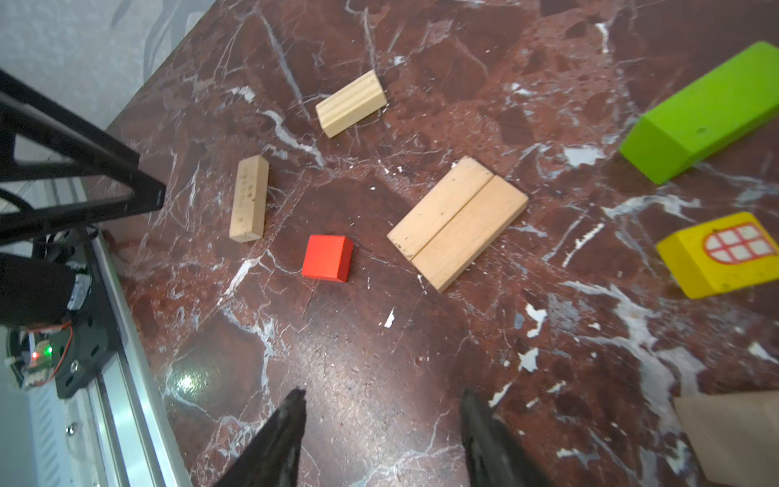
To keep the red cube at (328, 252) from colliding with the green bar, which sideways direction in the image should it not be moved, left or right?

Right

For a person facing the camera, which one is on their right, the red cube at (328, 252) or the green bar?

The red cube

